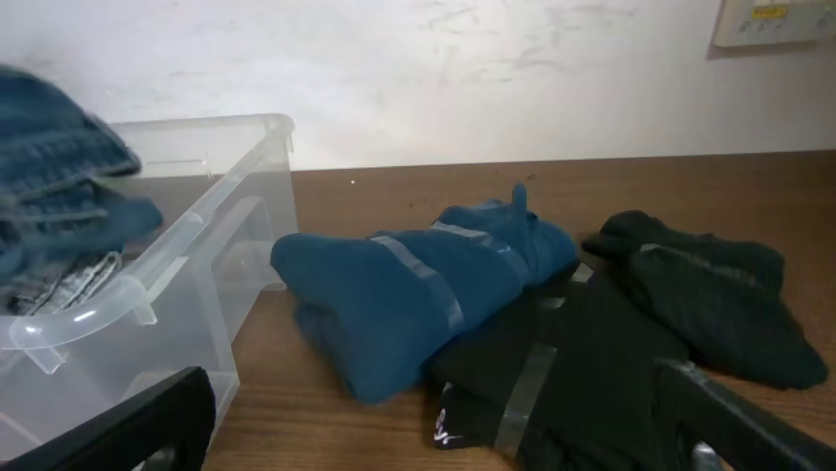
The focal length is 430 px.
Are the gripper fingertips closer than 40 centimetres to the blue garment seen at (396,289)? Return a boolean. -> True
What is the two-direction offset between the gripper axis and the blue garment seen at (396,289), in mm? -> left by 12; down by 70
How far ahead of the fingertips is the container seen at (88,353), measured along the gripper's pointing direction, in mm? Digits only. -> 72
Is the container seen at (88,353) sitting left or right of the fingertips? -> left
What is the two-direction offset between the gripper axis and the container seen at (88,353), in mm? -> left by 143; down by 53
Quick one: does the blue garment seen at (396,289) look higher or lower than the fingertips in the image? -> Higher
